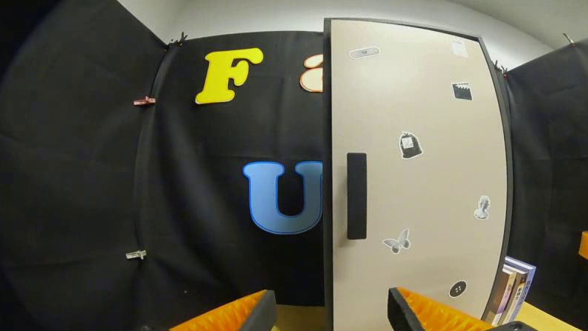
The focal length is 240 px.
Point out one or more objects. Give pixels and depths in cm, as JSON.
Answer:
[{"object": "tall cabinet", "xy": [420, 193], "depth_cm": 33.0}, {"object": "black vertical handle", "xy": [356, 196], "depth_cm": 33.1}]

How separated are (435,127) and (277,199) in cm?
60.8

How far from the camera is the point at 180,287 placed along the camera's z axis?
806mm

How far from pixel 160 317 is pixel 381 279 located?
100.7 cm

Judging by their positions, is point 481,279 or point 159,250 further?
point 159,250

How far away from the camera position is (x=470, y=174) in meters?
0.321

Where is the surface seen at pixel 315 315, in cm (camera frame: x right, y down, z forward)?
(5.4, 60.5, 68.2)

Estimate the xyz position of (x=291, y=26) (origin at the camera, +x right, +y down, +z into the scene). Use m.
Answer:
(-0.044, -0.752, 0.954)

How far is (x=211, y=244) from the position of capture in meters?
0.817

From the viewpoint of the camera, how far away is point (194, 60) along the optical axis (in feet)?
3.015

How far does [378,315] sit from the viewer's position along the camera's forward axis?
31.4 centimetres

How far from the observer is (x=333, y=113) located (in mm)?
359

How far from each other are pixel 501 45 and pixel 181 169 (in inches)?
73.73

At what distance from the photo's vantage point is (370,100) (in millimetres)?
356

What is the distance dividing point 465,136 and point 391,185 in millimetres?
175

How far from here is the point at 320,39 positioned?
930mm

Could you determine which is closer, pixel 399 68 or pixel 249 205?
pixel 399 68

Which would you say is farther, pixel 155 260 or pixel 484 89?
pixel 155 260
